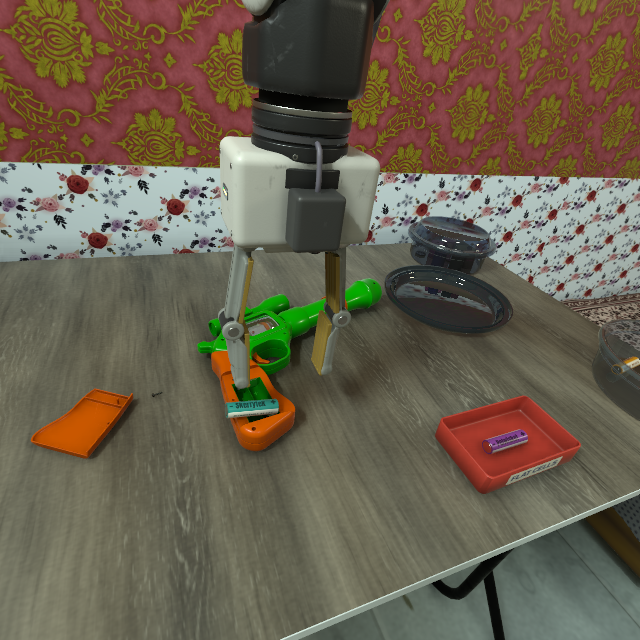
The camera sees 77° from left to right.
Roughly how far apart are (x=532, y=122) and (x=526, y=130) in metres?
0.018

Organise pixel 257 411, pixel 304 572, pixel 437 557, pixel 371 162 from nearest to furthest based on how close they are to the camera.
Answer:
pixel 371 162, pixel 304 572, pixel 437 557, pixel 257 411

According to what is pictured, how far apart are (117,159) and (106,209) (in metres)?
0.083

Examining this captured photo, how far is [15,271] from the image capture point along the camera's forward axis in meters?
0.595

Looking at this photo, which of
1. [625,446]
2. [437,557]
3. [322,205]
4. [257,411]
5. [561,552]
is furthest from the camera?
[561,552]

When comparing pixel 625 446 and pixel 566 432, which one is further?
pixel 625 446

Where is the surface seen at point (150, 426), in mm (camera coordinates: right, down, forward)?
(-165, 104, 388)

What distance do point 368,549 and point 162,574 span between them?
153mm

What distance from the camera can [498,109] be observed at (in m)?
0.806

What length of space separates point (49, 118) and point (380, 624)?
1.142m

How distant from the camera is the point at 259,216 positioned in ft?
0.818

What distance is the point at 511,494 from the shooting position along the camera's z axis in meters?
0.371

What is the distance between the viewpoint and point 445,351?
552mm

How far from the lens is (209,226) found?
722mm

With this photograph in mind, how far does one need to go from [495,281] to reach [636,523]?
20.74 inches

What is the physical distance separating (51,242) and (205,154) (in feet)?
0.938

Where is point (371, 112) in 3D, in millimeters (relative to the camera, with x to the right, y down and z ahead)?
(93, -373, 715)

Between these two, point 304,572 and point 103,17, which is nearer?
point 304,572

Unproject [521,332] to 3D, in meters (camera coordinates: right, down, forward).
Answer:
(0.313, 0.019, 0.619)

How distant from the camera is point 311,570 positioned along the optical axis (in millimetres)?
296

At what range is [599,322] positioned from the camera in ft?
3.837

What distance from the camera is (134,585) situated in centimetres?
27.5
